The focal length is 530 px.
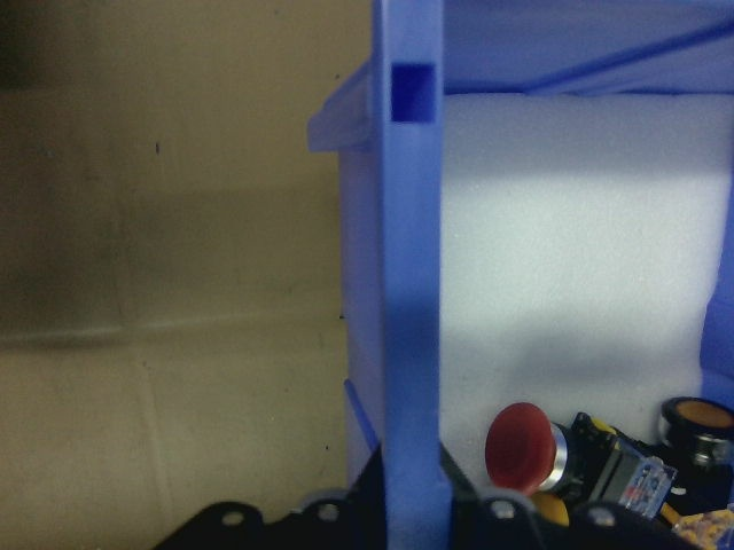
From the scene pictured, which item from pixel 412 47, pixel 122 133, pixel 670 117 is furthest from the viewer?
pixel 122 133

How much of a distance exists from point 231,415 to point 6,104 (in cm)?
22.6

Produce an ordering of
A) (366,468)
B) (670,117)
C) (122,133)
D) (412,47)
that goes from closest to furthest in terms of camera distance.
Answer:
1. (412,47)
2. (366,468)
3. (670,117)
4. (122,133)

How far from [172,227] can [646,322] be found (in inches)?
10.25

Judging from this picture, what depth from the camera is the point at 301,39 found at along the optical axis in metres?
0.295

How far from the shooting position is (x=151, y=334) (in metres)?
0.334

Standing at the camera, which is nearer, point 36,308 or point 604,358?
point 604,358

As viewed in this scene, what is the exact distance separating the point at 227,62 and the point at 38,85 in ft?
0.323

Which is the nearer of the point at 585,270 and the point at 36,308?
the point at 585,270

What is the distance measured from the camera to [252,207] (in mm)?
320

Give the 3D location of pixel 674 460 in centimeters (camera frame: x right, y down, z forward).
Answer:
(13.4, 8.3, 23.4)

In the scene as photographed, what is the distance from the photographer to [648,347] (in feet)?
0.820

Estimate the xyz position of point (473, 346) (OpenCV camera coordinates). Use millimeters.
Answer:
(44, 31, 230)

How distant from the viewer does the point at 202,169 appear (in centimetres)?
30.8

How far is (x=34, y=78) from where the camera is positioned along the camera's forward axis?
0.276 m

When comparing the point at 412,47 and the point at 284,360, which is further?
the point at 284,360

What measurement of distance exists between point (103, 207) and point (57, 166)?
0.103 ft

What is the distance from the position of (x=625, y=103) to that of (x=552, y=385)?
126mm

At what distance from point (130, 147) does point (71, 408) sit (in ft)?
0.570

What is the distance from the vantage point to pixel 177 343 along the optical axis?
33.9 centimetres

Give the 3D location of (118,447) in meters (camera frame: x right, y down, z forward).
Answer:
(-0.170, 0.116, 0.355)

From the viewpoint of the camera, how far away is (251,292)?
33.8 cm

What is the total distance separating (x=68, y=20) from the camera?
0.271 m
